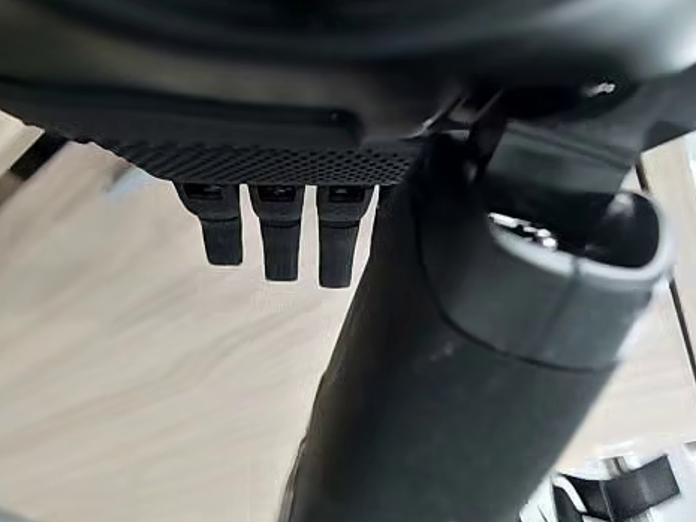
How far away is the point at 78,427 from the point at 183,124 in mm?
534

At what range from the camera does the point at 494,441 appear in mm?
65

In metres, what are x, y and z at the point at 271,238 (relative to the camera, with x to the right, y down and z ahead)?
(-0.030, -0.009, 0.175)

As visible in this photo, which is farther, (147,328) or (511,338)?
(147,328)

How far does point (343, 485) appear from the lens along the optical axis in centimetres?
7.7

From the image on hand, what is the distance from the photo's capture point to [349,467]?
2.97 inches

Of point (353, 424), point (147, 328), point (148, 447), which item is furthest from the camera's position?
point (148, 447)

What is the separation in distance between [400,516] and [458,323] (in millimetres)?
38

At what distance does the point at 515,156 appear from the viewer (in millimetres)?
57

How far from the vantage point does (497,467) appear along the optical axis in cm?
6.8

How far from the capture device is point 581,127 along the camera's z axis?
0.055 meters

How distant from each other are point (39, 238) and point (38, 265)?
3.1 cm

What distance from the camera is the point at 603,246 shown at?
0.207 feet

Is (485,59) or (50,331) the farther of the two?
(50,331)

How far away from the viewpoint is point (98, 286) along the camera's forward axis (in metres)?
0.328

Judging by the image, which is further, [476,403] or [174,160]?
[174,160]

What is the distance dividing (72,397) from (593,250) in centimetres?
50.2

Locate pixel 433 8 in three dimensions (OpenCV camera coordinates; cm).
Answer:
(0.8, -2.5, 4.6)

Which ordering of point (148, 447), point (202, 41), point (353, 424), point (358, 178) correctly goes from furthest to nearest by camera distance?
point (148, 447), point (358, 178), point (353, 424), point (202, 41)

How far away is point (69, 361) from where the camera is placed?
1.297ft

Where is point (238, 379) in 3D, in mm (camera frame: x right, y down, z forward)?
(-102, 110, 418)

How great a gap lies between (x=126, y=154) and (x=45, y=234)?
256mm

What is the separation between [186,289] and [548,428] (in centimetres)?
30.8
